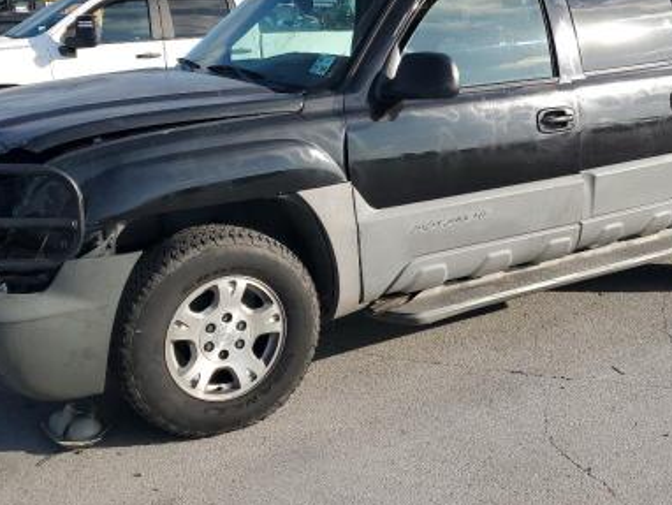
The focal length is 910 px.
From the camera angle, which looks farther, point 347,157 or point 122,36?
point 122,36

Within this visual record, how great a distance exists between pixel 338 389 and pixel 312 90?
4.32 feet

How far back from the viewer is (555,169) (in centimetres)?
416

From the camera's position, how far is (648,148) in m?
4.44

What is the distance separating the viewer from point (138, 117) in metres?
3.40

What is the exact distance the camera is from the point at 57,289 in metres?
3.20

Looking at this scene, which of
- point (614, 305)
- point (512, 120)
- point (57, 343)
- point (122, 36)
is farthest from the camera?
point (122, 36)

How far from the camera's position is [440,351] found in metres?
4.41

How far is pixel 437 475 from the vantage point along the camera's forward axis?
3.29m

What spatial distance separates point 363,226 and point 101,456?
1.34m

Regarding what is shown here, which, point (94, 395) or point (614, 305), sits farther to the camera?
point (614, 305)

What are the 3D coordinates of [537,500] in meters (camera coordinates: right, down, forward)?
(0.69, 0.84, 3.10)

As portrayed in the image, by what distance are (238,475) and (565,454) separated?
1.21m

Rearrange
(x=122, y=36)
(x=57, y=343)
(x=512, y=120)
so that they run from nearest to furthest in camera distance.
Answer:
(x=57, y=343), (x=512, y=120), (x=122, y=36)

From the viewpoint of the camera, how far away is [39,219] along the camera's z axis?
10.4ft

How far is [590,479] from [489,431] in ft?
1.61

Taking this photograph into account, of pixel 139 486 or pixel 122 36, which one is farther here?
pixel 122 36

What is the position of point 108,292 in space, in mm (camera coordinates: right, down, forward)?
(-803, 141, 3273)

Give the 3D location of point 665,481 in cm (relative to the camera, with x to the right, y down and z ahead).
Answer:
(116, 80, 318)

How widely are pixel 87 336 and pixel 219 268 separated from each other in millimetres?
522

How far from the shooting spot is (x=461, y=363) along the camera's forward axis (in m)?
4.26

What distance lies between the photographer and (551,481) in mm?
3223

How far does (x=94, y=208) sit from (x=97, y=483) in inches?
39.2
